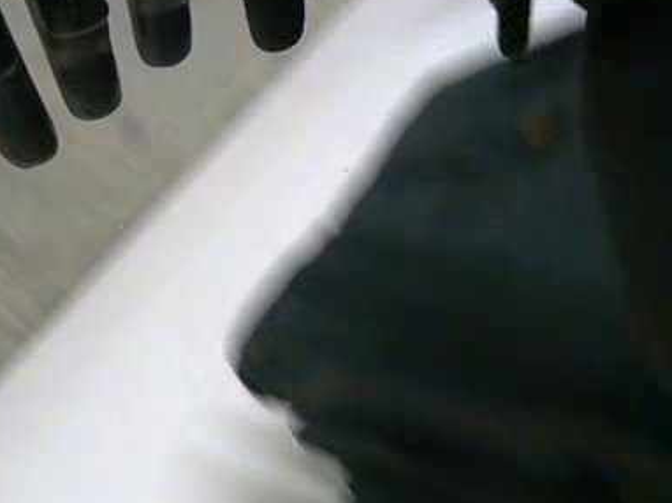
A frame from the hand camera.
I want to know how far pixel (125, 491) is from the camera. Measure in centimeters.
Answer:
32.5
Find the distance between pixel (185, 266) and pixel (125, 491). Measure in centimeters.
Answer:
21.4
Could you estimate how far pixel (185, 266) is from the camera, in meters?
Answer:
0.510
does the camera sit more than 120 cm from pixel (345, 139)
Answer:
No.
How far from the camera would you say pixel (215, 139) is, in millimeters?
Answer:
736
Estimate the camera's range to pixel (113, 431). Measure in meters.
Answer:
0.380
